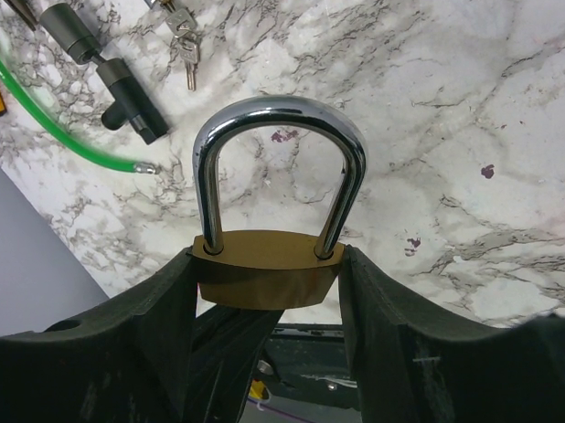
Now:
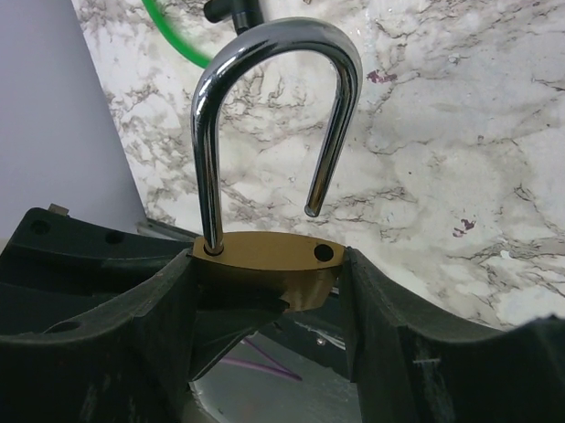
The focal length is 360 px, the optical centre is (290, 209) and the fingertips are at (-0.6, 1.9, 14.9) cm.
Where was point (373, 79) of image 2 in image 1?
[278, 140]
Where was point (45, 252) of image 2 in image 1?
out of view
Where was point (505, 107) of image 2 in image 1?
[400, 133]
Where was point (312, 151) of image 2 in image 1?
[251, 217]
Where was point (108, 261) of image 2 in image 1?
out of view
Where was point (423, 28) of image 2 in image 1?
[302, 85]
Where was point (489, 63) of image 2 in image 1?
[370, 99]
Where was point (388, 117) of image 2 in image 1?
[304, 169]
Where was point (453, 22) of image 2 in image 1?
[324, 73]
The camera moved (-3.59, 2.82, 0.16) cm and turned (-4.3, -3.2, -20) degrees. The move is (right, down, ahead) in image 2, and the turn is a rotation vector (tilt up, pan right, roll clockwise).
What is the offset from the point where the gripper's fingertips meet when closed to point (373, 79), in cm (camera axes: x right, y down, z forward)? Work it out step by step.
Same point in image 1: (278, 140)
Lens distortion: small
Without the rotation = (278, 140) rotated by (4.3, 3.2, 20) degrees = (327, 116)
Shift in x = 327 − 373 = -46 px
Pixels from centre = 327 − 290 = 37 px
Depth = (focal length × move right − pixels from centre × move ahead) ÷ shift = (360 × (-3.59) − 37 × 0.16) ÷ (-46) = (-1292.4 − 5.92) ÷ (-46) = -1298.32 ÷ (-46) = 28.2 cm
Right of the camera = (x − centre x) × depth ÷ focal length = (373 − 290) × 28.2 ÷ 360 = 6.5 cm
Down from the camera = (y − centre y) × depth ÷ focal length = (79 − 209) × 28.2 ÷ 360 = -10.2 cm
Offset = (right, down, depth) − fingertips = (6.5, -10.2, 28.2) − (-0.6, 1.9, 14.9) = (7.1, -12.1, 13.3) cm
Between the fingers? no
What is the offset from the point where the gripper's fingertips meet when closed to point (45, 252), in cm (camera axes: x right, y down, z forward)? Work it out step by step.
Same point in image 1: out of view, so can't triangulate
Estimated depth ≈ 15.9 cm
Right of the camera ≈ -11.0 cm
Down from the camera ≈ 1.9 cm
Offset = (right, down, depth) − fingertips = (-11.0, 1.9, 15.9) − (-0.6, 1.9, 14.9) = (-10.4, 0.0, 1.0) cm
Between the fingers? no
